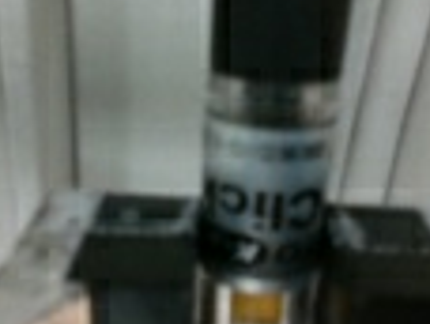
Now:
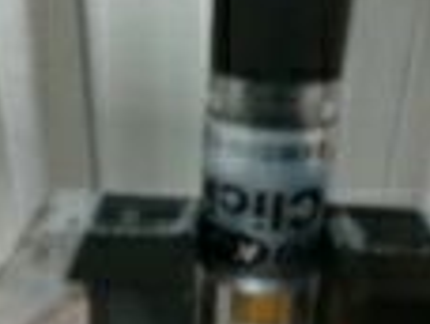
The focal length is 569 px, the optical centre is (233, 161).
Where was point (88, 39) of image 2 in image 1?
[73, 34]
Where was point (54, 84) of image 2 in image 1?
[45, 70]
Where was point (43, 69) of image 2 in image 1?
[38, 58]
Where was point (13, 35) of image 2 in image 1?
[16, 32]
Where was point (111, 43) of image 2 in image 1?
[92, 38]
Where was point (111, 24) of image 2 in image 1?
[92, 23]
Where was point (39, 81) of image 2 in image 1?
[34, 67]
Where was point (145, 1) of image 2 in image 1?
[120, 7]
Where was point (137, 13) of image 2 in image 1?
[114, 16]
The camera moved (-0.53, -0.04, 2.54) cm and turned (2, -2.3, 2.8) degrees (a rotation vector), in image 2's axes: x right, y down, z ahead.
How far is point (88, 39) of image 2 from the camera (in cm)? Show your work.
Same point in image 1: (73, 34)
Lens distortion: small
Corrected for the turn = (73, 34) rotated by (-2, 2.3, -2.8) degrees = (93, 63)
Parallax in y = 63 - 39 = 24 px
Pixels from centre = 63 - 161 = -98 px
Depth = (focal length * move down - pixels from centre * move ahead) / parallax = (569 * (-0.04) - (-98) * 2.54) / 24 = (-22.76 - (-248.92)) / 24 = 226.16 / 24 = 9.4 cm
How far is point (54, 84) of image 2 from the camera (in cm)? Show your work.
Same point in image 1: (45, 70)
Lens distortion: small
Corrected for the turn = (45, 70) rotated by (-2, 2.3, -2.8) degrees = (67, 100)
Parallax in y = 100 - 84 = 16 px
Pixels from centre = 100 - 161 = -61 px
Depth = (focal length * move down - pixels from centre * move ahead) / parallax = (569 * (-0.04) - (-61) * 2.54) / 16 = (-22.76 - (-154.94)) / 16 = 132.18 / 16 = 8.3 cm
